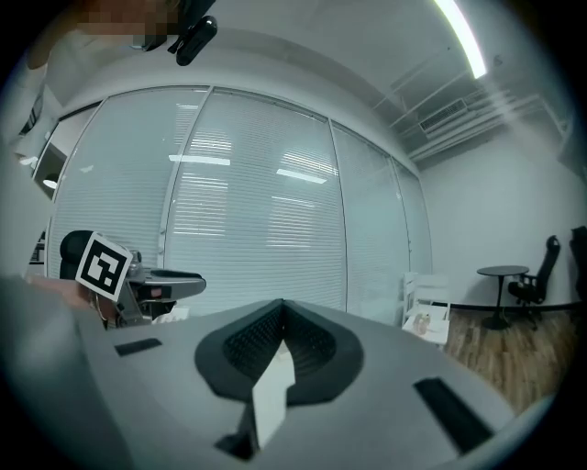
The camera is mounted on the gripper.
> Range to the spot at pixel column 362, row 159 (centimeters)? A rough figure will do.
Roughly 119 cm from the viewpoint.
> Range to the spot at pixel column 270, row 296 (centimeters)? A rough figure will do.
Roughly 69 cm from the viewpoint.
> Range to the spot at pixel column 373, row 198 (centimeters)? A rough figure will do.
Roughly 114 cm from the viewpoint.
> Range to the spot at pixel column 212, row 227 (centimeters)? A rough figure will do.
Roughly 63 cm from the viewpoint.
> Range to the spot at pixel column 251, row 284 (centimeters)? A rough figure will do.
Roughly 66 cm from the viewpoint.
> Range to the spot at pixel column 400, row 246 (centimeters)? A rough figure will do.
Roughly 122 cm from the viewpoint.
> how far is the spot at pixel column 336, row 285 from the spot at pixel column 251, row 284 in real life
[centimeters] A rough figure will do.
Estimated: 54 cm.
